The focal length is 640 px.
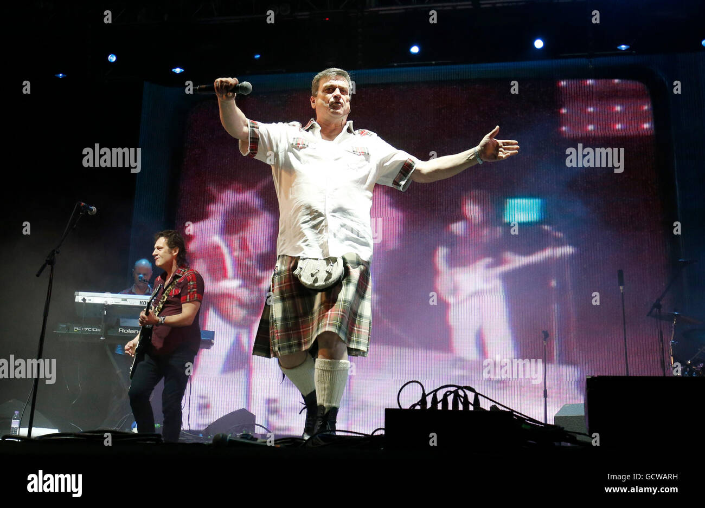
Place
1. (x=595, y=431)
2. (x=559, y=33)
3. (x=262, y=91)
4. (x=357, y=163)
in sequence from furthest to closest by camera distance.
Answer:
(x=262, y=91), (x=559, y=33), (x=357, y=163), (x=595, y=431)

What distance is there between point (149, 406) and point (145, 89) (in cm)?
421

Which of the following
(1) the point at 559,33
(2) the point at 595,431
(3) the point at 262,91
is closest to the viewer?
(2) the point at 595,431

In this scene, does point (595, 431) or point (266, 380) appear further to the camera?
point (266, 380)

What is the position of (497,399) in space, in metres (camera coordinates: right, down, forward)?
(1.51, 1.52, 6.64)

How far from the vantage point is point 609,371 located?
21.8 ft

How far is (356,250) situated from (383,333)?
168 inches

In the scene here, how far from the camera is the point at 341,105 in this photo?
3090mm

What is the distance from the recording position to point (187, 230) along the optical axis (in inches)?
294

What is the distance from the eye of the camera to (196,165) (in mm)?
7566

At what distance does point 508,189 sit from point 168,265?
4.01 meters

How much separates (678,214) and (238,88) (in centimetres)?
572

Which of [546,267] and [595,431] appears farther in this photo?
[546,267]

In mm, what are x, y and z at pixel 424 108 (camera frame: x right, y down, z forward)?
(838, -1685, 7359)

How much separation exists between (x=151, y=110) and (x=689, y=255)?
6088mm

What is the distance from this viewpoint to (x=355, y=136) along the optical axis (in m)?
3.15

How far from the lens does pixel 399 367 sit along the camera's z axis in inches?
271

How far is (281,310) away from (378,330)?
170 inches

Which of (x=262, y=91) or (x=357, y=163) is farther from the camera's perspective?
(x=262, y=91)

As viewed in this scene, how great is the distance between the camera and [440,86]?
7.36 m

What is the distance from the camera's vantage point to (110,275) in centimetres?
694

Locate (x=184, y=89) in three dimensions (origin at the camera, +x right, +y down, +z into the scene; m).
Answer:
(-1.98, -1.94, 7.51)

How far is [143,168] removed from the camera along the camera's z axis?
724 centimetres
